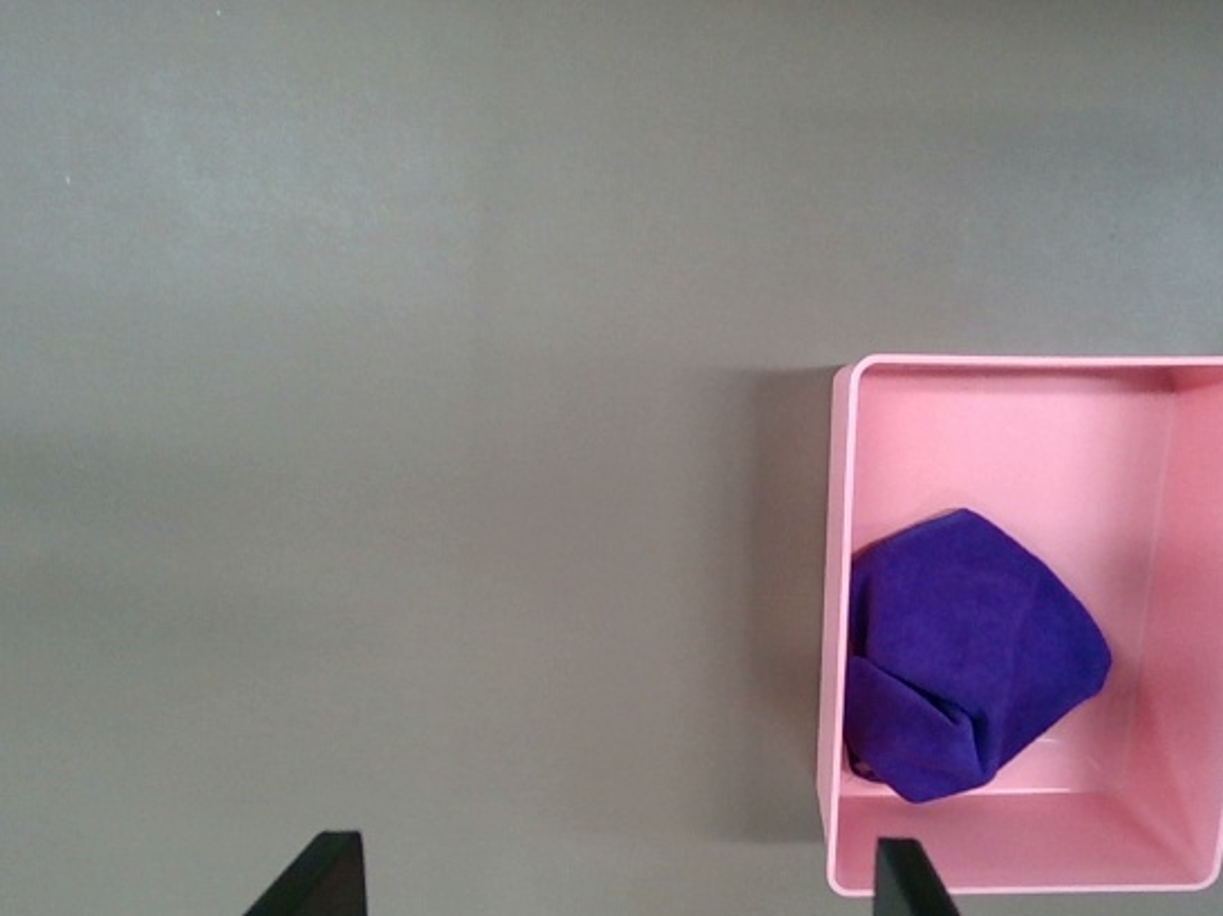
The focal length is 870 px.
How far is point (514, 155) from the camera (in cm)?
51.5
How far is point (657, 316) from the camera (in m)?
0.539
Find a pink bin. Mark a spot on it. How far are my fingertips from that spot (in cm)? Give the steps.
Where the fingertips would meet: pixel (629, 856), depth: about 16.4 cm
Pink bin: pixel (1136, 471), depth: about 57.1 cm
Ahead = object depth - fingertip depth = 57.1 - 16.4 = 40.7 cm
Right of the fingertips: about 30.9 cm
Down from the fingertips: about -10.6 cm
Straight-line distance = sqrt(ahead^2 + right^2 + down^2) = sqrt(40.7^2 + 30.9^2 + (-10.6)^2) = 52.2 cm
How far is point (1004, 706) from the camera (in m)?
0.553
